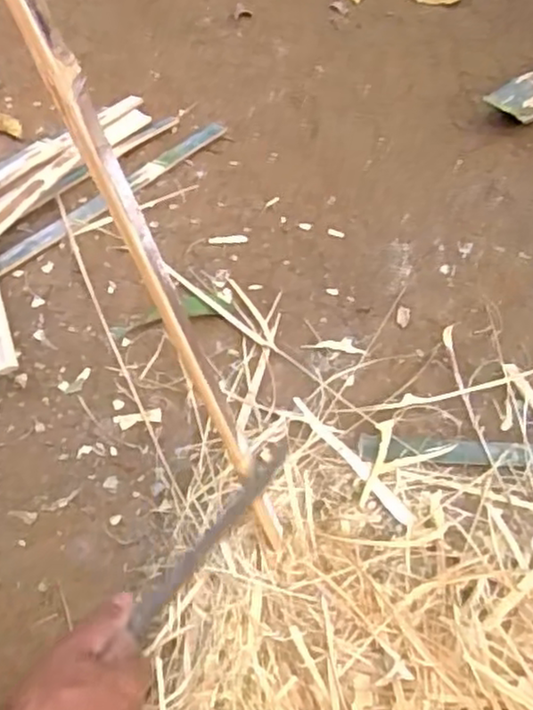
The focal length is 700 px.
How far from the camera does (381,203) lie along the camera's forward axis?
1021 mm

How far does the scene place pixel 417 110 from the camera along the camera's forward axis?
1208mm

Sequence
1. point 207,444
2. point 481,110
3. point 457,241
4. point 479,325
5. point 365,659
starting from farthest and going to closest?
point 481,110
point 457,241
point 479,325
point 207,444
point 365,659

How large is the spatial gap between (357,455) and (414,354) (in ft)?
0.53

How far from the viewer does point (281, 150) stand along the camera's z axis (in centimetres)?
110.7

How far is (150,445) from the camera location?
2.489 feet

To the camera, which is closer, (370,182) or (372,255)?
(372,255)

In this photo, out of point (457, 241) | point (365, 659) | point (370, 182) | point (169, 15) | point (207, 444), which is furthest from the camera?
point (169, 15)

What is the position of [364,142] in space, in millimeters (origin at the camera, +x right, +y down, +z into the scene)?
(164, -354, 1133)

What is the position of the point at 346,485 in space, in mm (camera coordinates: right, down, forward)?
(82, 133, 723)

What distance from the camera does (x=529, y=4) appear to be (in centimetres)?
144.1

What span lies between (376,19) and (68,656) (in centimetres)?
138.4

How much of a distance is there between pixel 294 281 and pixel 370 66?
62.6 centimetres

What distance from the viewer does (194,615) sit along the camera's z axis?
0.64 meters

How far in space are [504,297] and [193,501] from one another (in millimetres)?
483

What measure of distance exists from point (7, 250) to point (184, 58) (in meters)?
0.58

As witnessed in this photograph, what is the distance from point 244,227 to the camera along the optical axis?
99.2 cm

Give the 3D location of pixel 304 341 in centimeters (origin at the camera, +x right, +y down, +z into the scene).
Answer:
(4.6, -1.7, 84.8)

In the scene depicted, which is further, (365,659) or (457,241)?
(457,241)

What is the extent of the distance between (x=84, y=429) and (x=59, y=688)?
36.7 cm

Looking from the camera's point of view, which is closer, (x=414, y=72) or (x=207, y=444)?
(x=207, y=444)

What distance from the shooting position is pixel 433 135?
1.15m

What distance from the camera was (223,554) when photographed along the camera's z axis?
0.66 metres
